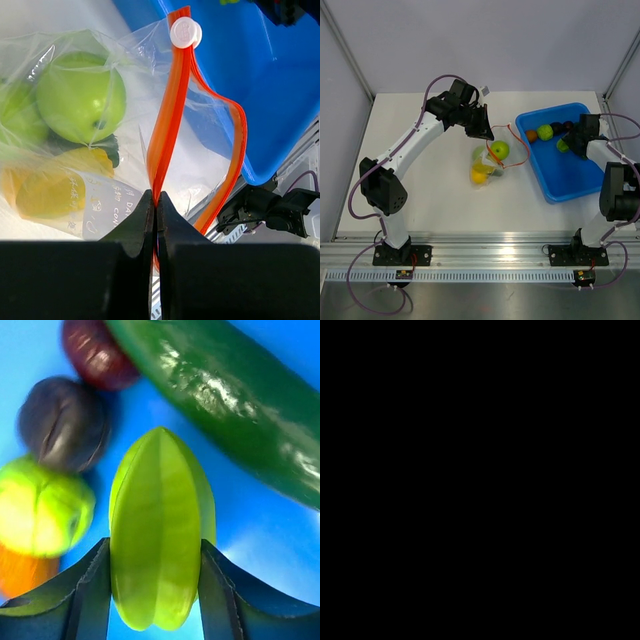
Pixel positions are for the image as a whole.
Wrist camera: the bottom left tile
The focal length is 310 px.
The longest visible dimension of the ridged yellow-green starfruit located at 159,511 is 9 cm.
